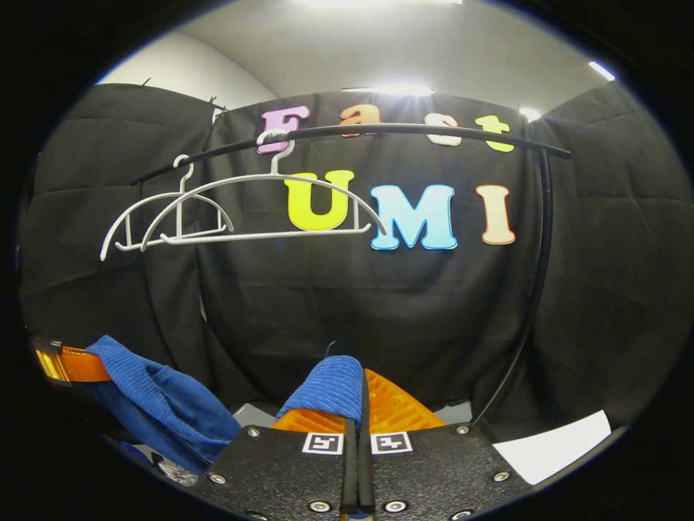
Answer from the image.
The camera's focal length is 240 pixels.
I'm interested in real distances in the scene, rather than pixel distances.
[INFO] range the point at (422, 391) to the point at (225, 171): 73.6 inches
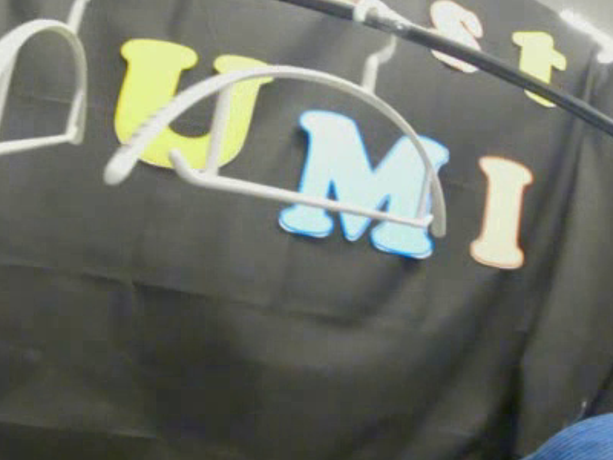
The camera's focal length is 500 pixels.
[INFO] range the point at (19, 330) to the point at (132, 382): 11.4 inches
